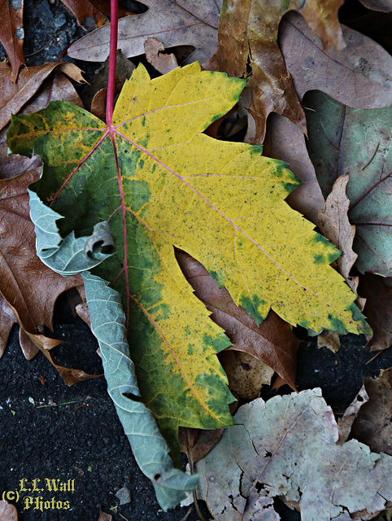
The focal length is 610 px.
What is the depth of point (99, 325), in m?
0.165
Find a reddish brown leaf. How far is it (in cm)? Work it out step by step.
Position in the image: (242, 325)
Endpoints: (176, 256), (294, 370)
Apparent span = √((294 − 176)² + (370 − 256)²) = 164 px
Real span ≈ 4.7 cm
Depth = focal length × real span / apparent span = 610 × 4.7 / 164 = 17.5 cm
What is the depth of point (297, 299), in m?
0.163
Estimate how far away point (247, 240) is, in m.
0.163
